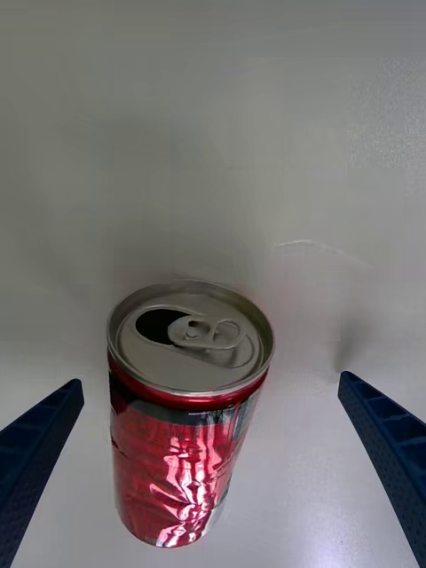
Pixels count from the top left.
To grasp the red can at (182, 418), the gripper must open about 4.7 cm.
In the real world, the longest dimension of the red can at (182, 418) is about 10.5 cm.
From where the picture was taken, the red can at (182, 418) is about 9.7 cm away.
